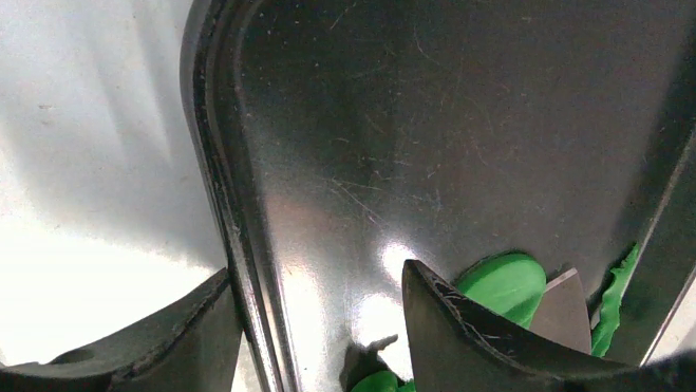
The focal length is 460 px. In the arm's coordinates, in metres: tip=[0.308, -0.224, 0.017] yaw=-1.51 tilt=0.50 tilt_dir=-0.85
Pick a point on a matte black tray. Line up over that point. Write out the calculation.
Matte black tray: pixel (446, 107)
Going straight down, the gripper lands at: (310, 250)
Gap right in the image ≈ 0.050 m
Gap up in the image ≈ 0.044 m
Image right, in the arm's axes = (cos(yaw), sin(yaw)) = (cos(-1.51), sin(-1.51)) = (0.061, -0.998)
Image up, in the arm's axes = (-sin(yaw), cos(yaw)) = (0.998, 0.061)
Move = gap right * image right + gap up * image up = 0.050 * (0.061, -0.998) + 0.044 * (0.998, 0.061) = (0.047, -0.047) m
New position = tip + move = (0.308, -0.224) + (0.047, -0.047) = (0.355, -0.271) m
Length of the move = sqrt(0.047^2 + (-0.047)^2) = 0.066 m
Lined up before the move (within 0.02 m)? 0.066 >= 0.02, so no
